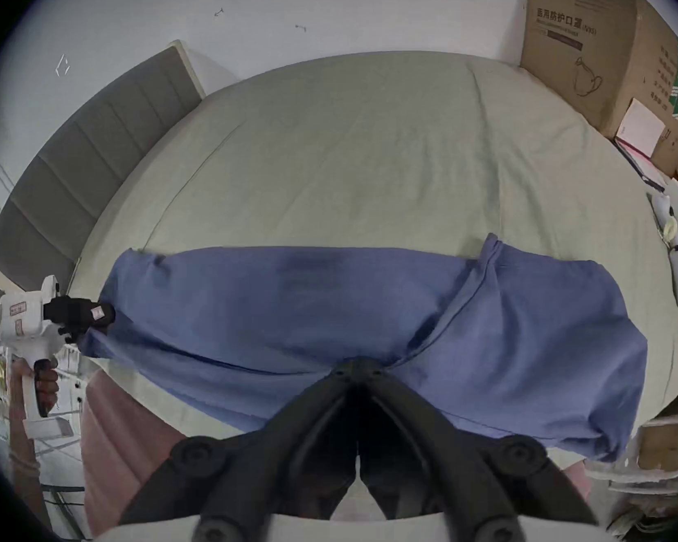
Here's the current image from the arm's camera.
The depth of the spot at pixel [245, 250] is 23 centimeters.
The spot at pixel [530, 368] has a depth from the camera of 12 centimeters.
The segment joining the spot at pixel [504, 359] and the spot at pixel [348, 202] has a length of 20 centimeters.
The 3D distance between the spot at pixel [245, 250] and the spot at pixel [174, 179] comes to 33 centimeters.
